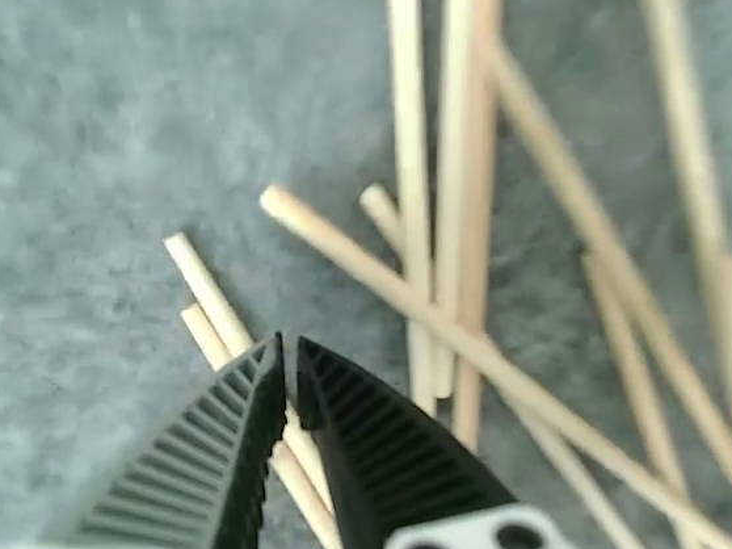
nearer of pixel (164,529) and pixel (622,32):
Pixel (164,529).
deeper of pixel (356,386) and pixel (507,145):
Pixel (507,145).
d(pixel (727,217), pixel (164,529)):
0.141 m.
